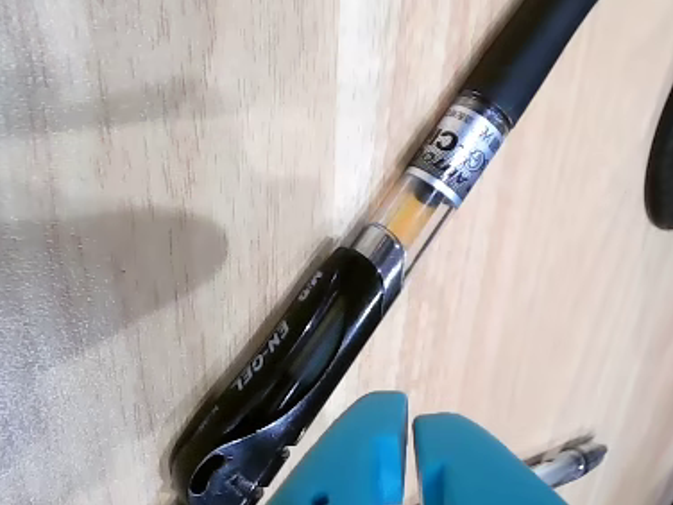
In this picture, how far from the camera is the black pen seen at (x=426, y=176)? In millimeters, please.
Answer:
154mm
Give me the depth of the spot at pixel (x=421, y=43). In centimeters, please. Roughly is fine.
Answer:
15cm
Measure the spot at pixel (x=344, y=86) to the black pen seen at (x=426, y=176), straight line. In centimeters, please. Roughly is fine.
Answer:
3cm
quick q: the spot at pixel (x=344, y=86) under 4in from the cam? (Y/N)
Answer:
N
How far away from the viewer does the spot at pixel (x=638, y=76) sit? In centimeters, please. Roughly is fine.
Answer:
22cm
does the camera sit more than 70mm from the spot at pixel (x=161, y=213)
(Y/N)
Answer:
Y
